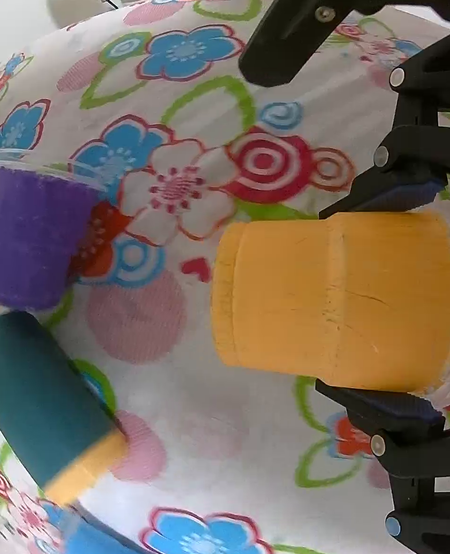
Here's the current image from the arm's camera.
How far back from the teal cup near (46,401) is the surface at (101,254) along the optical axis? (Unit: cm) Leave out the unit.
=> 4.9
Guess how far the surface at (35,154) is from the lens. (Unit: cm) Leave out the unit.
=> 19.2
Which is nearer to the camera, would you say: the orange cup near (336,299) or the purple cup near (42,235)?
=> orange cup
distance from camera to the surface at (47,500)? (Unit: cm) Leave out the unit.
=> 16.2
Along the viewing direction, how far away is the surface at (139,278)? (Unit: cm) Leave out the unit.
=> 16.6
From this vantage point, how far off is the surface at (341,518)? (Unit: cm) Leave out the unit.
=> 13.3
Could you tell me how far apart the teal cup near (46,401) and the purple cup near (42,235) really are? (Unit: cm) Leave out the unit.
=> 8.6
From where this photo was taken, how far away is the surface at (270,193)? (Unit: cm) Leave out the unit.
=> 16.2
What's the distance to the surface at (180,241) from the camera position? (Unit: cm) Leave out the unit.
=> 16.5
